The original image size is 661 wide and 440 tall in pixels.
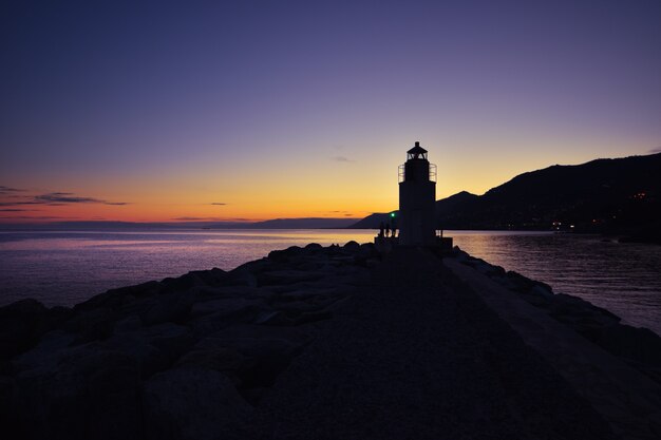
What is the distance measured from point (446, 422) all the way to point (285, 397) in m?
1.55

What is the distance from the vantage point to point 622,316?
1677 cm

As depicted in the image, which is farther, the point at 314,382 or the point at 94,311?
the point at 94,311

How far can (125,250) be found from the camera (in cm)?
5688

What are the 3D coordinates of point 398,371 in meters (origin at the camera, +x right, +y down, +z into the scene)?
(0.77, 1.72, 4.66)

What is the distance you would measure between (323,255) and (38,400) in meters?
19.1

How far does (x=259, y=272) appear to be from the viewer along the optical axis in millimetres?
16781

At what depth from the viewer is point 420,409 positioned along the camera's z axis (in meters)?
3.73

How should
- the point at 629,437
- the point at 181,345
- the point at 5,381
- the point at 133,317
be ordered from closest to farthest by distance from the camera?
the point at 629,437 < the point at 5,381 < the point at 181,345 < the point at 133,317

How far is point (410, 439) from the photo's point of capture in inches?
128

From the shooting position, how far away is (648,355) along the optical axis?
7.25m

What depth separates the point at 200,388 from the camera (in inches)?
164

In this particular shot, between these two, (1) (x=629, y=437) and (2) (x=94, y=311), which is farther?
(2) (x=94, y=311)

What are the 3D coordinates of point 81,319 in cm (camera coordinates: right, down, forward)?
(-526, 210, 872)

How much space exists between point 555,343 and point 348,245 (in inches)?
929

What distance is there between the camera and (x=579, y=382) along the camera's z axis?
506cm

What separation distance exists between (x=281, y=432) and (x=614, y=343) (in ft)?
23.1

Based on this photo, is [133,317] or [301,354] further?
[133,317]

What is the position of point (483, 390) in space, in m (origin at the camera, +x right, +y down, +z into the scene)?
(1.52, 1.70, 4.11)

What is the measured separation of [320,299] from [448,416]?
22.0ft

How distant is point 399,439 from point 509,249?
220 feet

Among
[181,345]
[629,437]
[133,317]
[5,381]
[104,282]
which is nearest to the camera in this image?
[629,437]

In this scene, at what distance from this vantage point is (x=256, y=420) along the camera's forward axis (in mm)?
3682
